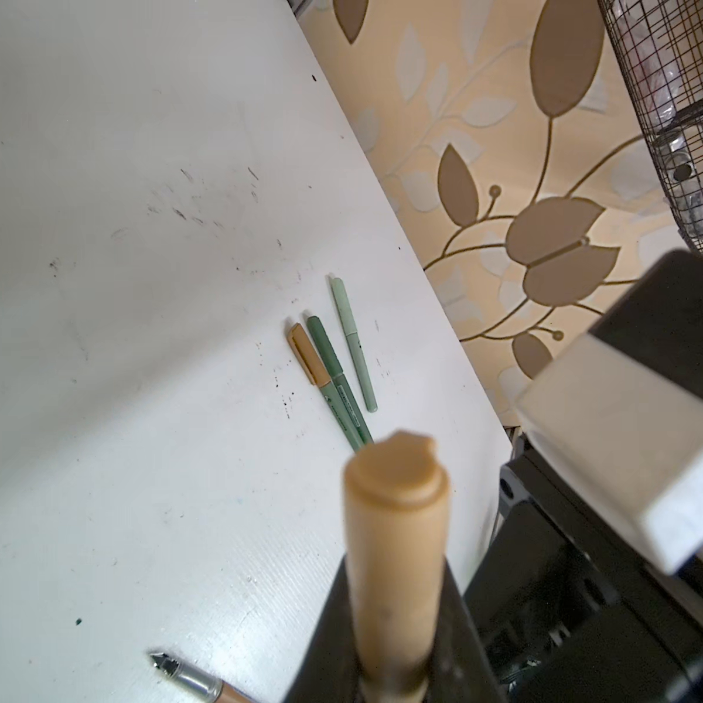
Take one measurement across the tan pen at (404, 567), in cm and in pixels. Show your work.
Actual span ~ 1.5 cm
Endpoints: (346, 567), (444, 567)
Span in pixels = 444 - 346 = 98 px
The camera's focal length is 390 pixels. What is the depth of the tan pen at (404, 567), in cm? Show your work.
Depth = focal length * actual span / span in pixels = 390 * 1.5 / 98 = 6.0 cm
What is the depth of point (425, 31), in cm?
52.4
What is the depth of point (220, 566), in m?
0.259
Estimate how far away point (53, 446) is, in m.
0.211
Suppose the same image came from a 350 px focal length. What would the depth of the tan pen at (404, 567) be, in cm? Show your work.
Depth = focal length * actual span / span in pixels = 350 * 1.5 / 98 = 5.4 cm
